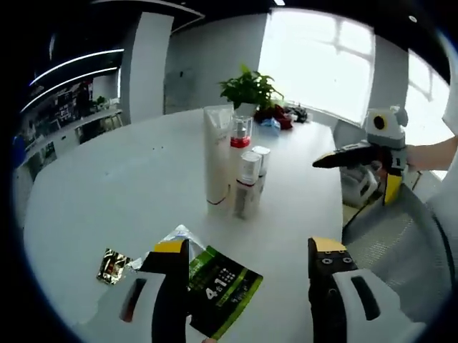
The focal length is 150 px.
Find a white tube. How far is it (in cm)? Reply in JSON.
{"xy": [217, 116], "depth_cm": 17.9}
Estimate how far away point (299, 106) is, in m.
1.437
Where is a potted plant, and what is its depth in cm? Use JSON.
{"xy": [250, 91], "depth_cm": 78.1}
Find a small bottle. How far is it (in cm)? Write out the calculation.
Pixel: (250, 162)
Opposite edges: (235, 183), (254, 186)
Size in pixels = √((254 − 235)² + (186 − 183)²) = 19 px
True size ≈ 2.8 cm
Distance = focal length × true size / size in pixels = 150 × 2.8 / 19 = 22.1 cm
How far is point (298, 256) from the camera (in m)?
0.212
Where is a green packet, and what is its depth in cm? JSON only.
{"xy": [223, 286], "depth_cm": 16.1}
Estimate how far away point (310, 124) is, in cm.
131.3
